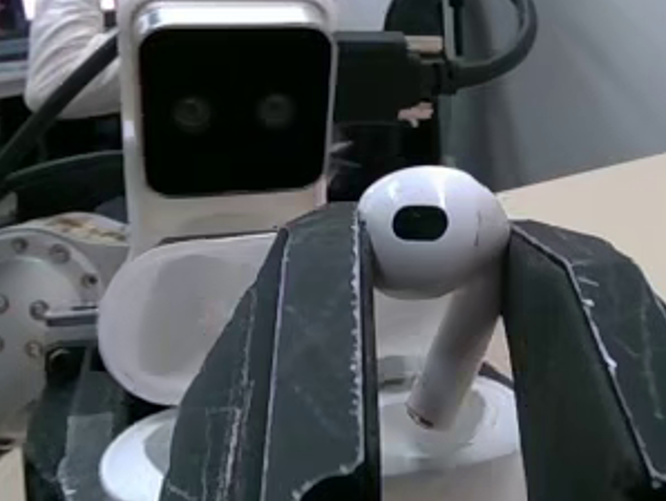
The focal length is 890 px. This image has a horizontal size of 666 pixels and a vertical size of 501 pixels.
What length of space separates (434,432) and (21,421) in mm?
193

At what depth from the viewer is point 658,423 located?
0.208 ft

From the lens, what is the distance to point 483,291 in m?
0.101

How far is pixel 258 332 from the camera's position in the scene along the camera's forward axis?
70 mm

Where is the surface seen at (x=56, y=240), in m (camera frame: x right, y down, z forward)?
(-0.079, -0.003, 0.257)

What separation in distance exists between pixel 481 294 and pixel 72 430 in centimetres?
10.1

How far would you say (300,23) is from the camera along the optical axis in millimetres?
172

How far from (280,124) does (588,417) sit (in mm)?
125

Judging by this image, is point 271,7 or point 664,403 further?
point 271,7

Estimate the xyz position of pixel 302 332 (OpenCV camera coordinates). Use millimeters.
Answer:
(-2, 6, 70)

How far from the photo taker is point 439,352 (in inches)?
4.49

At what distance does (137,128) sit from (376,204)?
0.091 m

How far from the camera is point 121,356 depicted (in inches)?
6.80

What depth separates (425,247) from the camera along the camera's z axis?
0.312 feet

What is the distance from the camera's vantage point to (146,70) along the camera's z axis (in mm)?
170

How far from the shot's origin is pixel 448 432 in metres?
0.119

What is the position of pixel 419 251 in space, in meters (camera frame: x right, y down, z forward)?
(0.009, 0.000, 0.095)

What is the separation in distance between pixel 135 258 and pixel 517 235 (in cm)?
10.4

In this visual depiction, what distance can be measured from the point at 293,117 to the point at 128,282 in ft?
0.154
